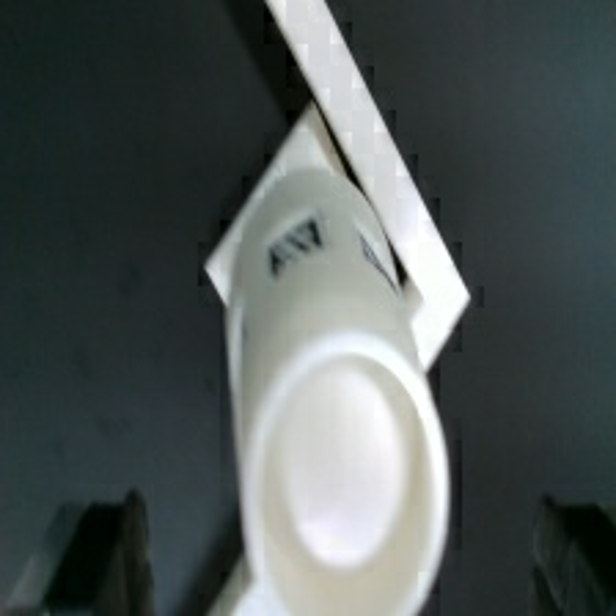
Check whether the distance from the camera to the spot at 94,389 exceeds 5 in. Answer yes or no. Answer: Yes.
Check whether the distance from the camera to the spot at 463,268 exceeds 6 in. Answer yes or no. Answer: Yes.
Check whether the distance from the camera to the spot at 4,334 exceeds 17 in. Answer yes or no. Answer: No.
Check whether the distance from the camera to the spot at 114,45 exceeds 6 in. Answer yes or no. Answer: Yes.
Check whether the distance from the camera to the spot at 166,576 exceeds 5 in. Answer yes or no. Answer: Yes.
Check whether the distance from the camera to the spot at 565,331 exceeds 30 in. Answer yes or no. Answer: No.
